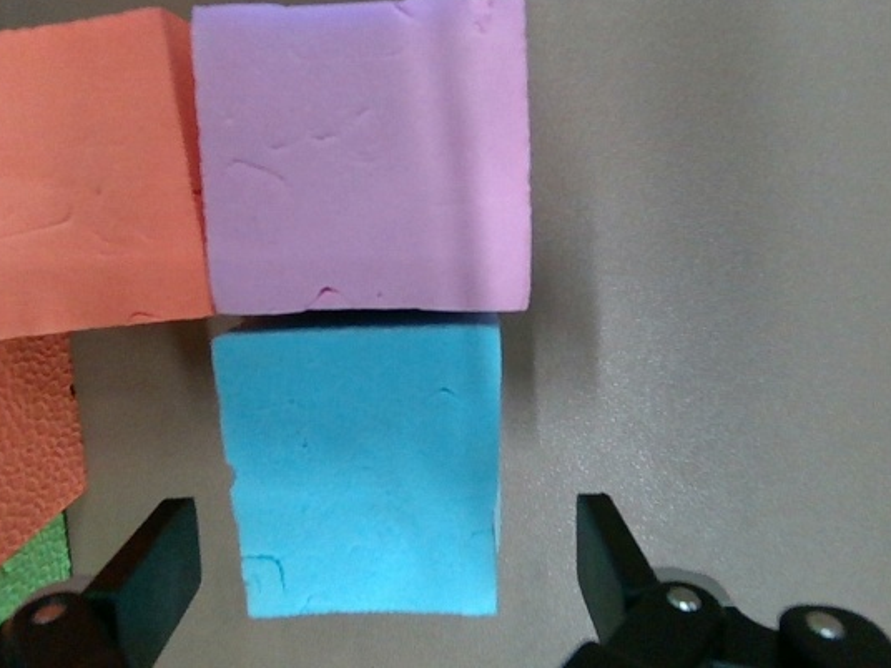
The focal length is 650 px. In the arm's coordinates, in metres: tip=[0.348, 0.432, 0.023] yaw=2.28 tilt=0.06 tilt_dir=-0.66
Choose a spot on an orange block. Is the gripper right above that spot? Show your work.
Orange block: at (49, 140)
Going straight down, the gripper lands at: (388, 505)
Offset right in the picture ≈ -0.062 m
Offset up in the picture ≈ 0.090 m
Picture right, in the arm's axes = (cos(yaw), sin(yaw)) = (cos(2.28), sin(2.28)) = (-0.651, 0.759)
Picture up, in the arm's axes = (-sin(yaw), cos(yaw)) = (-0.759, -0.651)
Move = offset right × picture right + offset up × picture up = -0.062 × (-0.651, 0.759) + 0.090 × (-0.759, -0.651) = (-0.028, -0.106) m
Goal = tip + move = (0.348, 0.432) + (-0.028, -0.106) = (0.320, 0.326) m
Distance to move = √((-0.028)² + (-0.106)²) = 0.110 m
Lined up (within 0.02 m)? 0.110 ≥ 0.02, so no
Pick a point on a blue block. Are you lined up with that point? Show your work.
Blue block: at (363, 419)
Going straight down, the gripper lands at: (388, 505)
Offset right in the picture ≈ -0.001 m
Offset up in the picture ≈ 0.035 m
Picture right, in the arm's axes = (cos(yaw), sin(yaw)) = (cos(2.28), sin(2.28)) = (-0.651, 0.759)
Picture up, in the arm's axes = (-sin(yaw), cos(yaw)) = (-0.759, -0.651)
Move = offset right × picture right + offset up × picture up = -0.001 × (-0.651, 0.759) + 0.035 × (-0.759, -0.651) = (-0.026, -0.024) m
Goal = tip + move = (0.348, 0.432) + (-0.026, -0.024) = (0.322, 0.408) m
Distance to move = √((-0.026)² + (-0.024)²) = 0.035 m
Lined up (within 0.02 m)? 0.035 ≥ 0.02, so no
